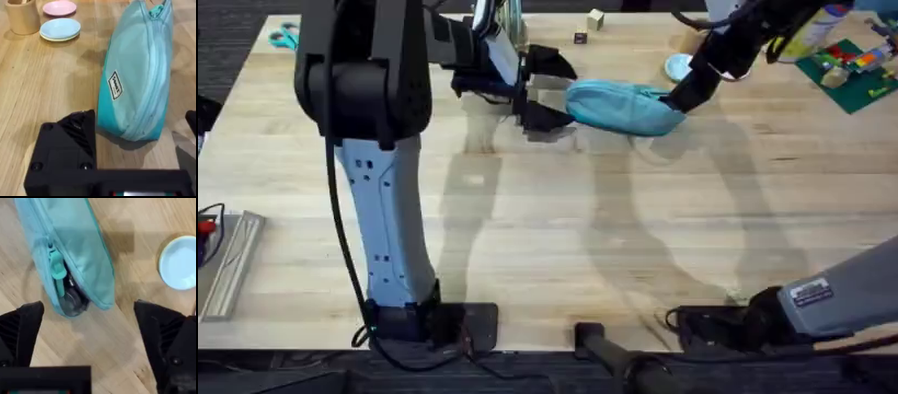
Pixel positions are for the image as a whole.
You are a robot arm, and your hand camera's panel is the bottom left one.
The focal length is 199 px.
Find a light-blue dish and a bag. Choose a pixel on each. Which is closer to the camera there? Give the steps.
Light-blue dish: at (184, 262), depth ≈ 30.4 cm
Bag: at (69, 242), depth ≈ 21.2 cm
Compare the depths: 21.2 < 30.4
Answer: bag
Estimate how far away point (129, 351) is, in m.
0.35
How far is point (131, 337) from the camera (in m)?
0.35
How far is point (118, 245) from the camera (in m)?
0.30
